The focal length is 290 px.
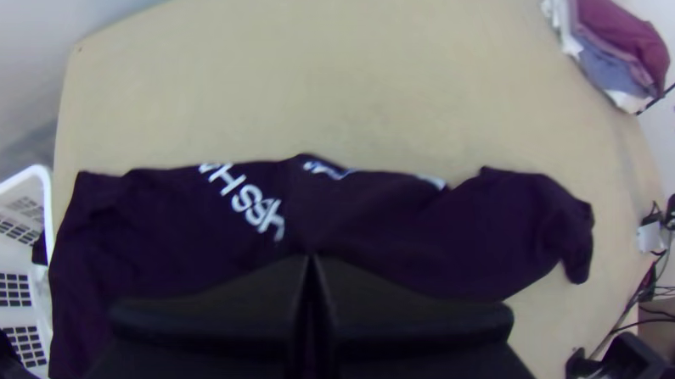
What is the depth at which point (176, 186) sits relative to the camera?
10.21 inches

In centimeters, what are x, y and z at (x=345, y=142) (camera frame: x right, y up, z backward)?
(0.9, 5.0, -30.9)

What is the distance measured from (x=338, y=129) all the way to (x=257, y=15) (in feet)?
0.721

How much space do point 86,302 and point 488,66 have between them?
614 millimetres

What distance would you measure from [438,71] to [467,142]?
0.108m

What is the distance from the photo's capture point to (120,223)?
0.783ft

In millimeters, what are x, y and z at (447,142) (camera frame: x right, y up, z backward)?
(129, 54, -325)

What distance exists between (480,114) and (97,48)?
59.4cm

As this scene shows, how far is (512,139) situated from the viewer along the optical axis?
0.343m

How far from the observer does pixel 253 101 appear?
0.312 metres

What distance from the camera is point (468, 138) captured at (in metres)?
0.331

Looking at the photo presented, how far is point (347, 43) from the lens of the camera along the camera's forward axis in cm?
35.4

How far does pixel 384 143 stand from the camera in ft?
1.031

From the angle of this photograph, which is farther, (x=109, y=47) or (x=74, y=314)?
(x=109, y=47)

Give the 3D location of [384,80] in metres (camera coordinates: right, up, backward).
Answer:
(0.059, 0.133, -0.341)

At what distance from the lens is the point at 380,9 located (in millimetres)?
386

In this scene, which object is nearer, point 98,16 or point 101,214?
point 101,214

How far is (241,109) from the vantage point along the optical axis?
1.007ft

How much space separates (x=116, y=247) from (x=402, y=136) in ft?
1.091

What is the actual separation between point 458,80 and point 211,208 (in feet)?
1.135

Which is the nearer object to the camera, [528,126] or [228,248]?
[228,248]
